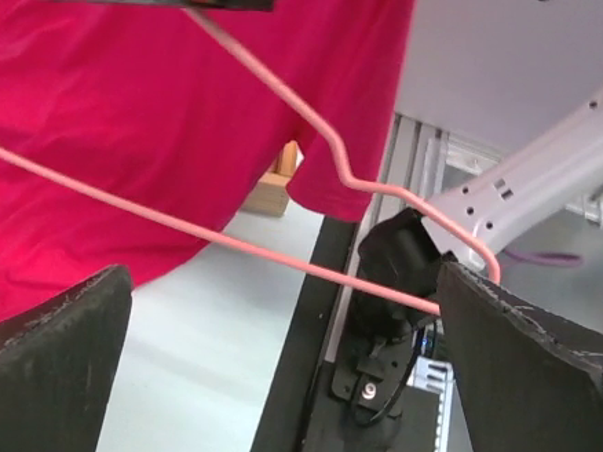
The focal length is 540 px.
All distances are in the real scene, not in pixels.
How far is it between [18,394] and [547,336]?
0.090m

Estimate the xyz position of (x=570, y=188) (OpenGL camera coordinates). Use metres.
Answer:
(0.197, 0.028, -0.396)

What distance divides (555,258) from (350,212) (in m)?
0.351

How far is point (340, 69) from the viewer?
372 millimetres

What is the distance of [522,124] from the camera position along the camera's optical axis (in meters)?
0.710

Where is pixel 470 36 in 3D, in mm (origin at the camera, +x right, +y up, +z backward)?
(200, 225, -635)

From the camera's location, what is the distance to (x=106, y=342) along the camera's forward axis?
129 millimetres

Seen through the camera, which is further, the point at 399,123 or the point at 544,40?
the point at 399,123

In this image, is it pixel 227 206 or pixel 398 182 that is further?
pixel 398 182

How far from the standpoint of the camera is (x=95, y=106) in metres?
0.549

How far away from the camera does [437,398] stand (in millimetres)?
521

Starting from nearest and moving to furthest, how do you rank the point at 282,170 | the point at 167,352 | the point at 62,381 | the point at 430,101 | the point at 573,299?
the point at 62,381, the point at 167,352, the point at 282,170, the point at 573,299, the point at 430,101

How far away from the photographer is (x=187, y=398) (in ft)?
1.550

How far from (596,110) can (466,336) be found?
0.328 metres

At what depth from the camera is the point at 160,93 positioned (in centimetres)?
52.2

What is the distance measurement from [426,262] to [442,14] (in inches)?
13.44

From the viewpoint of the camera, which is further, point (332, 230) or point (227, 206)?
point (332, 230)

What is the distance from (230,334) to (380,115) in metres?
0.263

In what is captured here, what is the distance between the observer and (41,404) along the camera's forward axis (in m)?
0.096

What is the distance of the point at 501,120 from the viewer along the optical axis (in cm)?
71.3

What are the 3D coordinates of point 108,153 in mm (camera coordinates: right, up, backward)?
(-197, 74, -542)

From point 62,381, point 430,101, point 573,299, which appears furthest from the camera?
point 430,101

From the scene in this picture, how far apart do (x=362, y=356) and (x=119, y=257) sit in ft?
0.839
